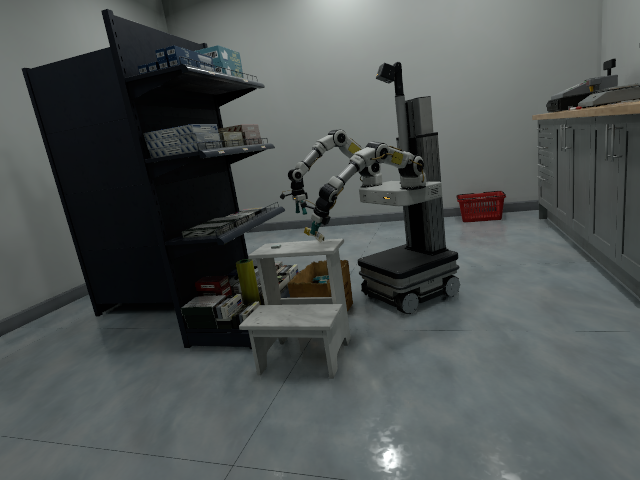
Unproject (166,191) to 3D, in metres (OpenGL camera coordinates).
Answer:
(-0.775, 0.245, -2.001)

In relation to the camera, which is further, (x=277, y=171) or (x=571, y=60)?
(x=277, y=171)

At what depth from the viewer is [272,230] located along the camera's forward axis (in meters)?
4.799

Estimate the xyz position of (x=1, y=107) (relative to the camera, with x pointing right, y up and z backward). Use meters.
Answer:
(-2.211, 0.920, -2.749)

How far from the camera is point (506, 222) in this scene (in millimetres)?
3619

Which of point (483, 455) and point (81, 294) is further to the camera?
point (81, 294)

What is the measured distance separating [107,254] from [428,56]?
3.318 m

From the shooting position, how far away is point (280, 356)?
185.8 centimetres

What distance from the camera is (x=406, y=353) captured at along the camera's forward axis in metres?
1.729

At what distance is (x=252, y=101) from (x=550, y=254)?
3359mm

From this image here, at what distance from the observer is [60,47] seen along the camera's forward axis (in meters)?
3.210

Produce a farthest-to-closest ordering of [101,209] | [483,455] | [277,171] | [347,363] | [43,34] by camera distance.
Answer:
[277,171] → [43,34] → [101,209] → [347,363] → [483,455]

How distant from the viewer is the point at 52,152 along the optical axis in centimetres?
248.3

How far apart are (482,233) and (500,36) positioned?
184.3 cm

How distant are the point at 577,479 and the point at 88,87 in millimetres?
2800

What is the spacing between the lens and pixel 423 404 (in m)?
1.394

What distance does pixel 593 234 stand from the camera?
88.50 inches

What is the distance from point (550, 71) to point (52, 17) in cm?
425.2

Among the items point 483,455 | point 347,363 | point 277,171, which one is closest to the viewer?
point 483,455

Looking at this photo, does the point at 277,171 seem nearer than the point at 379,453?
No

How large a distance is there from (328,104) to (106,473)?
12.321 ft

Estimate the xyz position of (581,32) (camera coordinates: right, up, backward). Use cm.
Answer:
(227.8, 180.8, -344.9)

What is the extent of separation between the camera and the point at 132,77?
1753 mm
